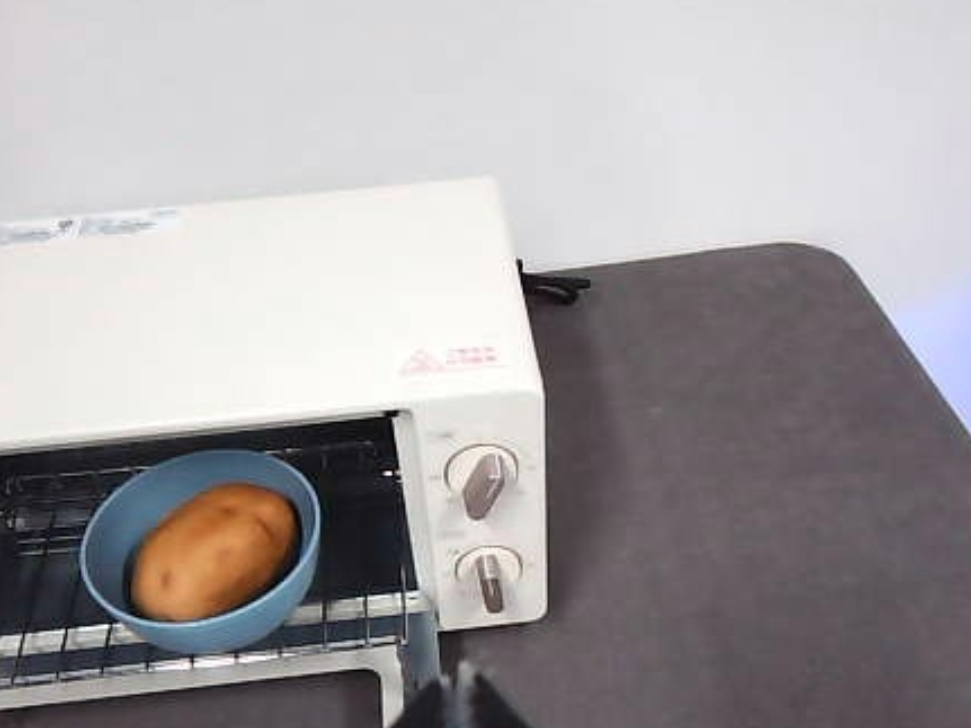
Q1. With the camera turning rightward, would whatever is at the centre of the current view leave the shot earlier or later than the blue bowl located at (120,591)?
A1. later

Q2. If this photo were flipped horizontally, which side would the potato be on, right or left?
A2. right

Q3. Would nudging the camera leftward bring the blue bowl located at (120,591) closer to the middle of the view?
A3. yes

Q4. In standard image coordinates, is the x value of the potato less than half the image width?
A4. yes

